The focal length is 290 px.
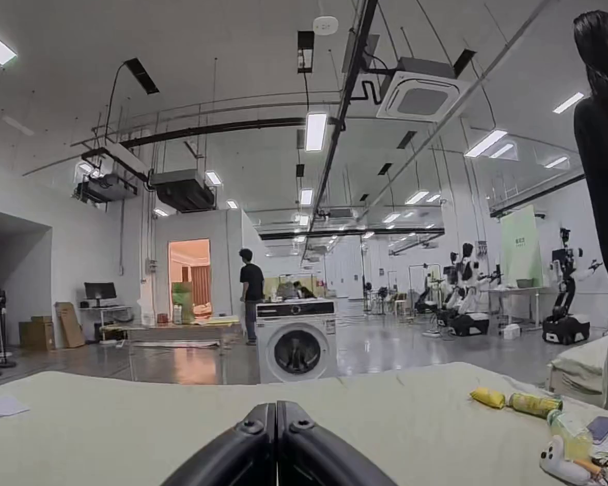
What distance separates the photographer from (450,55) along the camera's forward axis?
4.788 m

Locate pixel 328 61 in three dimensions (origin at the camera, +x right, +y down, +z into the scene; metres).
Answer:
(0.545, -3.643, 5.200)

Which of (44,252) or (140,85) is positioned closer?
(44,252)

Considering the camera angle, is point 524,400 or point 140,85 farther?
point 140,85

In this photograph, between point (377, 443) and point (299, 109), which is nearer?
point (377, 443)

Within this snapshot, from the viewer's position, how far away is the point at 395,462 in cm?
45.2

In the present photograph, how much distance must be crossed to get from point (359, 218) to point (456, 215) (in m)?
2.934

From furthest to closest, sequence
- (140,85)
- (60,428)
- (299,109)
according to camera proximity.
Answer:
(299,109)
(140,85)
(60,428)

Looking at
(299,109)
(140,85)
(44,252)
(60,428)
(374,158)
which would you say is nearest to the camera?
(60,428)

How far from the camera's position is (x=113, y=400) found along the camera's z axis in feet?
2.491

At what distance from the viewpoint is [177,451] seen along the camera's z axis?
0.502 m

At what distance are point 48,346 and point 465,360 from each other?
646.5cm

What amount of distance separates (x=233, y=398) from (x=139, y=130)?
7543mm

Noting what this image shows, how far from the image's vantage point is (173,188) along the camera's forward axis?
19.298 ft

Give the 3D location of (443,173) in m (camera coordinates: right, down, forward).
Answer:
(3.697, -1.906, 7.156)

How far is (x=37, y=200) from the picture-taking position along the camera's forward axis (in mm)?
3831

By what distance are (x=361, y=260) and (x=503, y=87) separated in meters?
6.090

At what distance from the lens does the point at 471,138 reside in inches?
282.16

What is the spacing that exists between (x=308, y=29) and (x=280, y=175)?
527.1 centimetres

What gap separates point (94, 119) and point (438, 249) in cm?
1006.7

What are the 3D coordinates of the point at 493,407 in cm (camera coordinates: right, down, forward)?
(53.9, 43.4, 62.0)

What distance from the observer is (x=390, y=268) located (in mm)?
8274

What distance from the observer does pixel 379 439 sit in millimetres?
554
